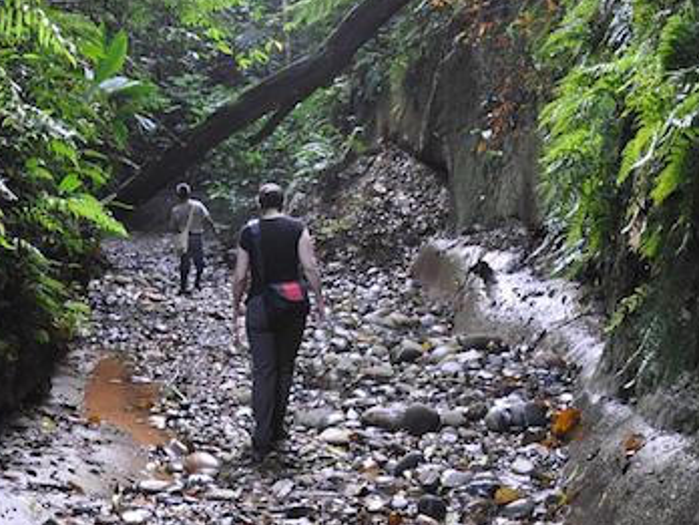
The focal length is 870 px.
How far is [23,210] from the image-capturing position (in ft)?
19.8

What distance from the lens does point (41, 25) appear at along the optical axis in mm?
5457

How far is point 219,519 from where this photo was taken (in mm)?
4867

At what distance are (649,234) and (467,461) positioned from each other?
198 cm

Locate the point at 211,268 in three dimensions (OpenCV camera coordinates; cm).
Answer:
(-236, 11, 1478)

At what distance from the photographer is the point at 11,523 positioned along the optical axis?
4.07 m

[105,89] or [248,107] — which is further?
[248,107]

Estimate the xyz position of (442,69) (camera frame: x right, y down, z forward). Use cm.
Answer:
(119, -250, 1148)

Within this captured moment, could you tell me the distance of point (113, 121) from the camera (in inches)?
373

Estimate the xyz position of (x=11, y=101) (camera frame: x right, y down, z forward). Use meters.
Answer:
(-2.14, -1.01, 5.40)

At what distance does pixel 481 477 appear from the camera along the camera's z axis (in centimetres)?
519

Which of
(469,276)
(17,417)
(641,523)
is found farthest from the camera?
(469,276)

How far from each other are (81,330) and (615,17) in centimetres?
604

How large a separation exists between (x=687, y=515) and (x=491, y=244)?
5415 millimetres

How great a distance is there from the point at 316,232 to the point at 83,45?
615cm

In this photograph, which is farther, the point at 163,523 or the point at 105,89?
the point at 105,89

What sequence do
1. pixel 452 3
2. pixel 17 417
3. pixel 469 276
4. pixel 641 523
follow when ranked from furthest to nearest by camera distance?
pixel 452 3 > pixel 469 276 > pixel 17 417 > pixel 641 523

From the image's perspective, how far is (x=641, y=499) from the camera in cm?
394

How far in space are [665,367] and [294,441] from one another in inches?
122

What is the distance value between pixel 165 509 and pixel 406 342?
358cm

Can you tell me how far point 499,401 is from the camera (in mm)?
6088

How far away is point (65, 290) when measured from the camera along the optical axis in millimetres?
6682

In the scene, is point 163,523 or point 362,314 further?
point 362,314
